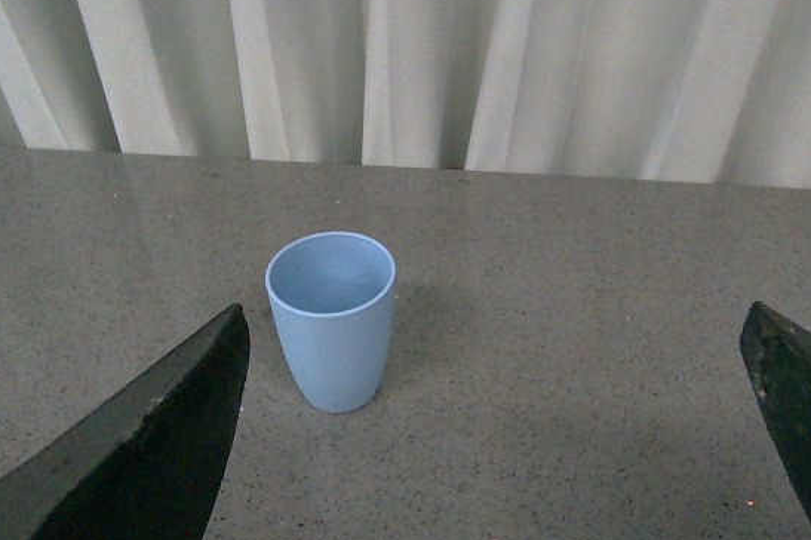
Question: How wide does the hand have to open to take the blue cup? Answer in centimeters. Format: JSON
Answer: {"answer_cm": 7.0}

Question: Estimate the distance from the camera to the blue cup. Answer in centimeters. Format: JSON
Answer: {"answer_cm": 33.0}

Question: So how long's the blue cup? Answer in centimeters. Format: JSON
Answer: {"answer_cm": 12.0}

